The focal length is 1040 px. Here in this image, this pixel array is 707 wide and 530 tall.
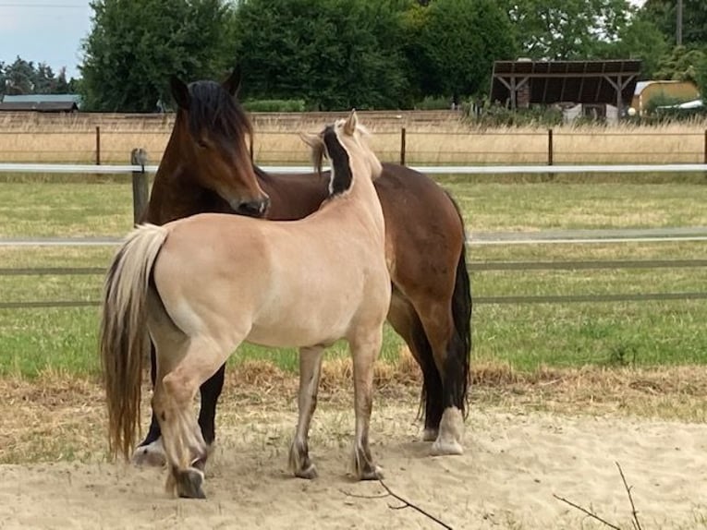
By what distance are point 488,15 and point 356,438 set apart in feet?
191

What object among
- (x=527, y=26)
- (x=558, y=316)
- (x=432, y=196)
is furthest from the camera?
(x=527, y=26)

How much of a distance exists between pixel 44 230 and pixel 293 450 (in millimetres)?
10686

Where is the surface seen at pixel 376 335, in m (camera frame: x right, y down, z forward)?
(0.11, 0.33, 4.80)

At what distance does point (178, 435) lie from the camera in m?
4.18

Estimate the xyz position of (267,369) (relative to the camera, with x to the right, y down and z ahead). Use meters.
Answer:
(-0.60, 0.73, 7.23)

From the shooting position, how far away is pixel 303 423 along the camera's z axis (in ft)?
16.2

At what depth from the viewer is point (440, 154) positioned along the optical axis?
78.7 ft

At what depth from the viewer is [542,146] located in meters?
24.5

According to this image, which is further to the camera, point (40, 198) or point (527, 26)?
point (527, 26)

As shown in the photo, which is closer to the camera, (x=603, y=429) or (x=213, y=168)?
(x=213, y=168)

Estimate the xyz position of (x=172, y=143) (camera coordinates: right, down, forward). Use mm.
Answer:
(-869, -583, 4992)

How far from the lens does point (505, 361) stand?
745 centimetres

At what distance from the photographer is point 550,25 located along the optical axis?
68256mm

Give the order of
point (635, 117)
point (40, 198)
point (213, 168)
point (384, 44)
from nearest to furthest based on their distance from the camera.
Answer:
point (213, 168)
point (40, 198)
point (635, 117)
point (384, 44)

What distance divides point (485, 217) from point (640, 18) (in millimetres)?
60330

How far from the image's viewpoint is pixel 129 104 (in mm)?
46558

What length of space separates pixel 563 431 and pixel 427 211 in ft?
4.99

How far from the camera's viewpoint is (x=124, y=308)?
4101 millimetres

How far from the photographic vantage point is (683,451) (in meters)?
5.56

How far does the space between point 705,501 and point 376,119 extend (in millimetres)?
29089

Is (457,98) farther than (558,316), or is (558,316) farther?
(457,98)

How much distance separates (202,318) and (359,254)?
931mm
